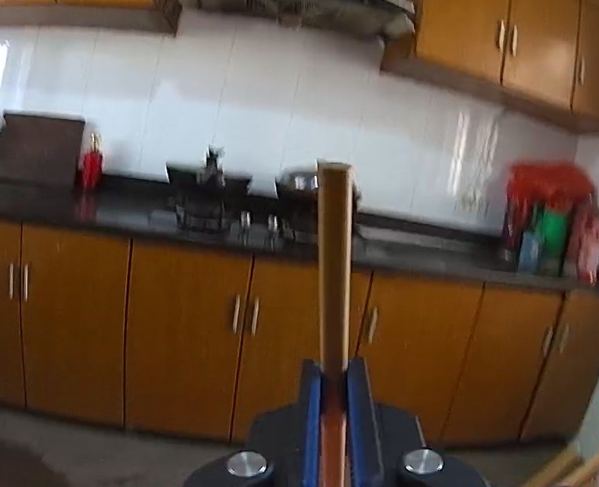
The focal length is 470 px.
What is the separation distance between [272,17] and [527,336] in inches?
62.05

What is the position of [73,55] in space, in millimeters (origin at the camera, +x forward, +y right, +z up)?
(1696, -967, 794)

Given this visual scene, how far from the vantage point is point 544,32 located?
1.55 m

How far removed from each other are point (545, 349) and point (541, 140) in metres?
1.05

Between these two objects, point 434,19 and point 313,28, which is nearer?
point 434,19

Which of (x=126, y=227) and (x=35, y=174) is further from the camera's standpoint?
(x=35, y=174)

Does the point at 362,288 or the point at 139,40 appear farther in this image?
the point at 139,40

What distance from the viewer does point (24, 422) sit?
1.36m

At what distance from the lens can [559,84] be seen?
1605mm

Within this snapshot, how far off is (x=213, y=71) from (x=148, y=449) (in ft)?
4.74

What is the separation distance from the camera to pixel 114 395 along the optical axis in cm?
140.2

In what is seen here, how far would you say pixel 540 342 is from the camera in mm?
1567

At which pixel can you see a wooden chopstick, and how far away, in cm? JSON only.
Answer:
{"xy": [336, 280], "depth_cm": 10.4}

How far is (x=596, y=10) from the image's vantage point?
5.120 ft

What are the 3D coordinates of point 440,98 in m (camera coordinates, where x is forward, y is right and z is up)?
(1.929, 0.613, 0.644)

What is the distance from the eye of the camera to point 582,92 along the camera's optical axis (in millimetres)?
1625

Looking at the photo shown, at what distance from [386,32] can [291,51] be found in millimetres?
393

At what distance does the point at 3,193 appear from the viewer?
145.4 centimetres
